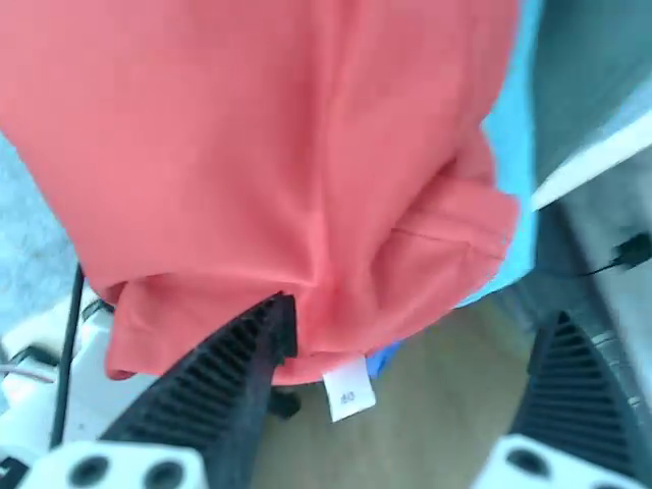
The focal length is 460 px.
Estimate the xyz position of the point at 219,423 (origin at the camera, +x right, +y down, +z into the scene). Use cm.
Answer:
(-1.9, 3.5, 8.9)

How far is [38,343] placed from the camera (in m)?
0.264

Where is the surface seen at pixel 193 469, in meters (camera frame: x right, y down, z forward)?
(-0.020, 0.036, 0.073)

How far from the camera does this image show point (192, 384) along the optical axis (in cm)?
9.3

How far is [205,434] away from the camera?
86 mm

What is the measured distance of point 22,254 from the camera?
24.1 centimetres

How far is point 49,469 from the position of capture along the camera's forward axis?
0.072 metres

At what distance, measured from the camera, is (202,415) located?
0.292ft

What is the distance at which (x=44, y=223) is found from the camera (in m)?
0.235

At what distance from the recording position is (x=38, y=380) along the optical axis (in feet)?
0.881

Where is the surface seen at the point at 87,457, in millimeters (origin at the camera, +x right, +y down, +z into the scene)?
(-37, 35, 74)

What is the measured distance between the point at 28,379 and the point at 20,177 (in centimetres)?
12.2

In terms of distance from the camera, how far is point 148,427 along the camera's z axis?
8.3 cm
